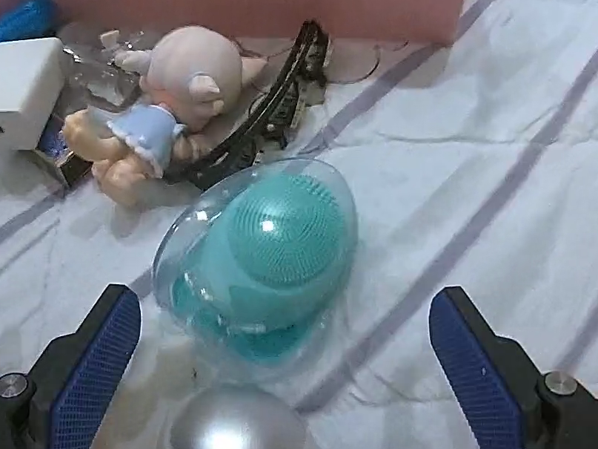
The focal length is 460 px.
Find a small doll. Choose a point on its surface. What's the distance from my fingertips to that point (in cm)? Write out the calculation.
Where the fingertips would meet: pixel (285, 301), depth ≈ 12.9 cm
Small doll: pixel (194, 76), depth ≈ 16.4 cm
Forward = object depth - fingertip depth = 16.4 - 12.9 = 3.5 cm
Right of the fingertips ≈ -3.3 cm
Down from the fingertips ≈ -7.3 cm
Straight-line distance = √(forward² + right² + down²) = √(3.5² + (-3.3)² + (-7.3)²) = 8.7 cm
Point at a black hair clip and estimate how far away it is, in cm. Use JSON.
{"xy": [268, 123], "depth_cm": 17.8}
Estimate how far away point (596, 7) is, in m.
0.21
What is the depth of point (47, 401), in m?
0.07
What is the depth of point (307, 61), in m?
0.19
